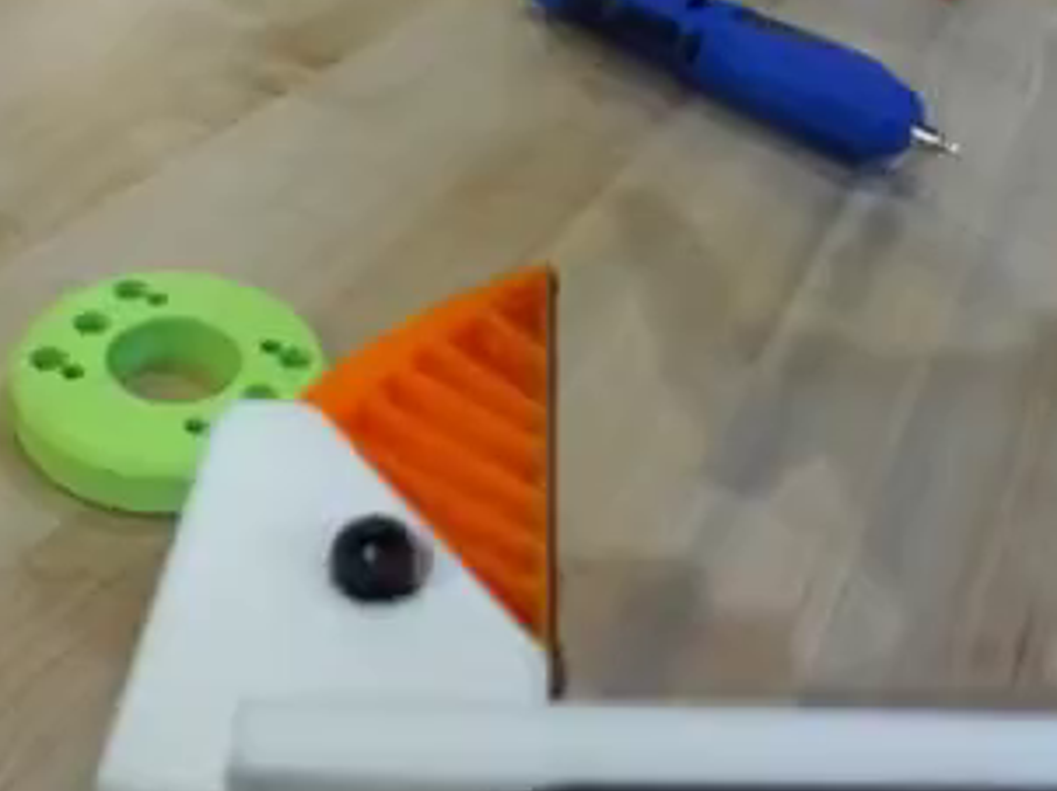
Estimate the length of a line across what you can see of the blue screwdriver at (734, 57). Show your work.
Actual size ≈ 4.5 cm
Endpoints: (715, 101), (755, 11)
Apparent size = √((755 - 715)² + (101 - 11)²) = 98 px
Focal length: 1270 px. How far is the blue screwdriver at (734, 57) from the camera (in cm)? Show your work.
Depth = focal length × actual size / apparent size = 1270 × 4.5 / 98 = 58.3 cm
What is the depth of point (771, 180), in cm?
56.3
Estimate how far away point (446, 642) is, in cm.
15.3
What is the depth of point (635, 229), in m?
0.511
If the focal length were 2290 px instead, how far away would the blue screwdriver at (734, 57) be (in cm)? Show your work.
Depth = focal length × actual size / apparent size = 2290 × 4.5 / 98 = 105.2 cm
